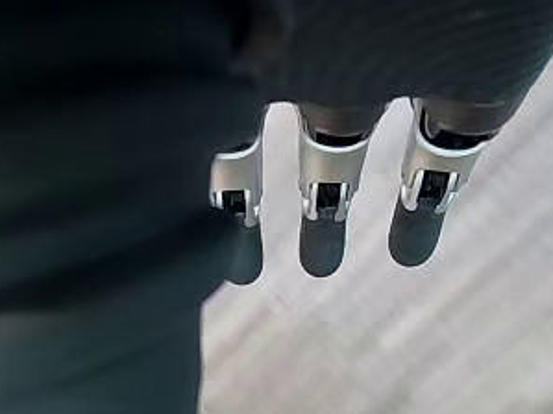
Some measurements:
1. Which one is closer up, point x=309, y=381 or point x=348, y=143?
Point x=348, y=143
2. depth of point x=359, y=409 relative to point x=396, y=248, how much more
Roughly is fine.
~59 cm
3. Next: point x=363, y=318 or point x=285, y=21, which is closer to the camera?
Point x=285, y=21
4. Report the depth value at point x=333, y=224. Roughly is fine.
~18 cm
